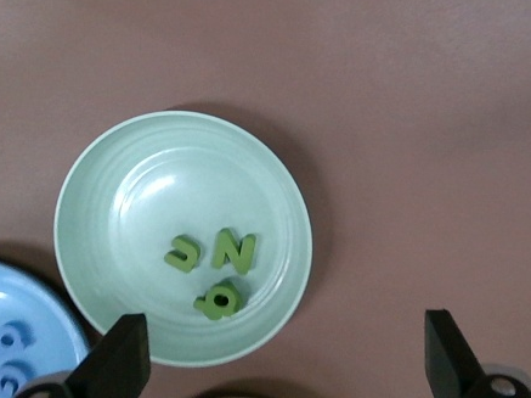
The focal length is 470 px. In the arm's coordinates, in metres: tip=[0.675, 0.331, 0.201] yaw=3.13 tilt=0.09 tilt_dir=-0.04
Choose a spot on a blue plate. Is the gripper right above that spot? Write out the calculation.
Blue plate: at (3, 332)
Where the gripper would land: (327, 193)
Gap right in the picture ≈ -0.273 m
Gap up in the picture ≈ -0.116 m
Picture right, in the arm's axes = (cos(yaw), sin(yaw)) = (cos(3.13), sin(3.13)) = (-1.000, 0.012)
Picture up, in the arm's axes = (-sin(yaw), cos(yaw)) = (-0.012, -1.000)
Move = gap right * picture right + gap up * picture up = -0.273 * (-1.000, 0.012) + (-0.116) * (-0.012, -1.000) = (0.274, 0.113) m
Goal = tip + move = (0.675, 0.331) + (0.274, 0.113) = (0.949, 0.444) m
Length of the move = sqrt(0.274^2 + 0.113^2) = 0.296 m
Lined up (within 0.02 m)? 0.296 >= 0.02, so no
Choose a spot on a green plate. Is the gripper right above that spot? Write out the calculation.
Green plate: at (164, 175)
Where the gripper would land: (327, 193)
Gap right in the picture ≈ -0.127 m
Gap up in the picture ≈ 0.016 m
Picture right, in the arm's axes = (cos(yaw), sin(yaw)) = (cos(3.13), sin(3.13)) = (-1.000, 0.012)
Picture up, in the arm's axes = (-sin(yaw), cos(yaw)) = (-0.012, -1.000)
Move = gap right * picture right + gap up * picture up = -0.127 * (-1.000, 0.012) + 0.016 * (-0.012, -1.000) = (0.127, -0.018) m
Goal = tip + move = (0.675, 0.331) + (0.127, -0.018) = (0.802, 0.313) m
Length of the move = sqrt(0.127^2 + (-0.018)^2) = 0.128 m
Lined up (within 0.02 m)? 0.128 >= 0.02, so no
